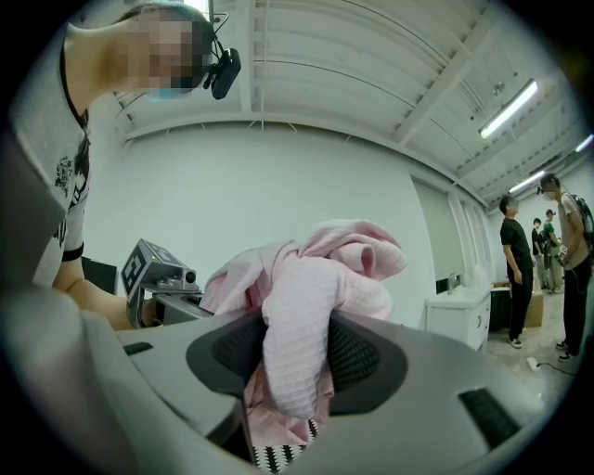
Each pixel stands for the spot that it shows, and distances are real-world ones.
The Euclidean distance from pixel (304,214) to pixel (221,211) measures 0.75 metres.
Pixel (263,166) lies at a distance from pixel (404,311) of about 2.02 metres.
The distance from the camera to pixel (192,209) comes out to 1.11 metres.
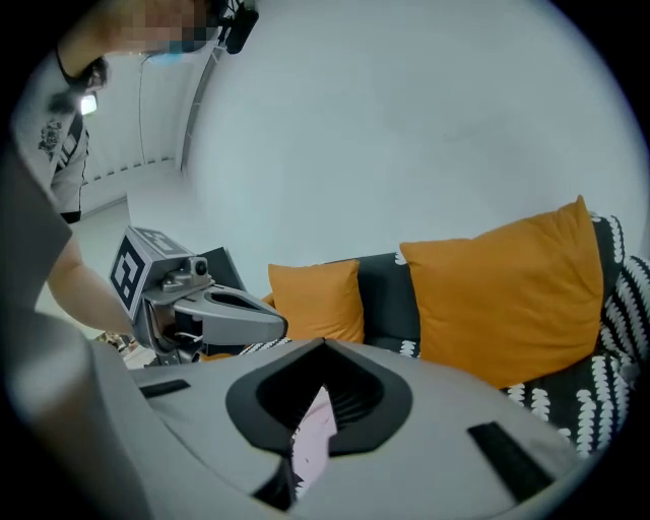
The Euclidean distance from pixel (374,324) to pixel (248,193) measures 1.17 metres.
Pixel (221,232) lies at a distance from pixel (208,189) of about 0.56 metres.
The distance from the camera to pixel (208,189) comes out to 1.48 metres.
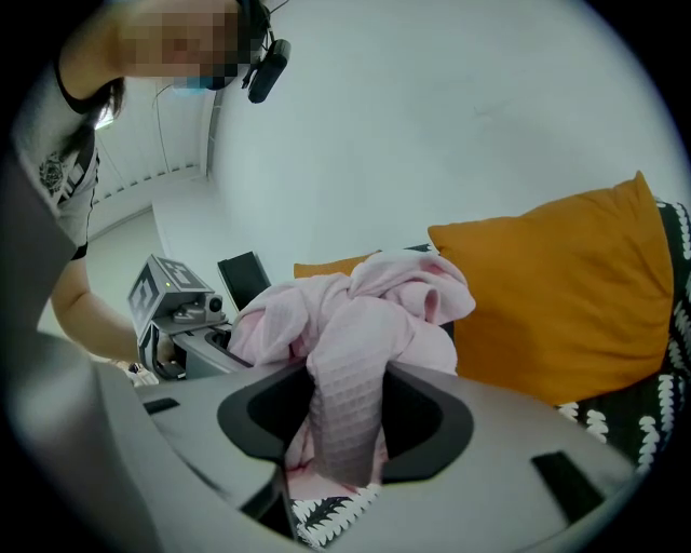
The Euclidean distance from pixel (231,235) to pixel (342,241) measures 2.24 metres.
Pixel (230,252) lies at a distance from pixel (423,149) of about 2.92 metres.
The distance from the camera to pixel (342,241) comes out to 0.80 metres.
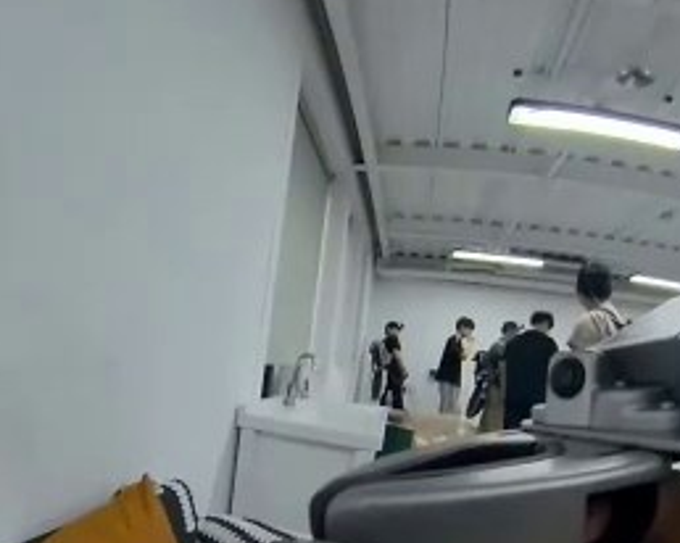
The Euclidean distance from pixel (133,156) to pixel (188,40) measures 0.43 metres.
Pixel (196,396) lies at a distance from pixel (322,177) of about 2.60 metres.
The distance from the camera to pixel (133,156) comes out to 0.83 metres.
